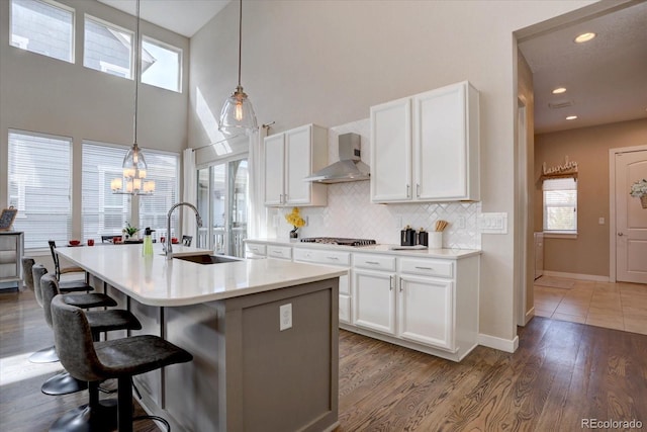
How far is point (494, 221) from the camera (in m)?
3.109
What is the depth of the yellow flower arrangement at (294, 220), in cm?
474.2
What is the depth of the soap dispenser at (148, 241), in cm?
285.0
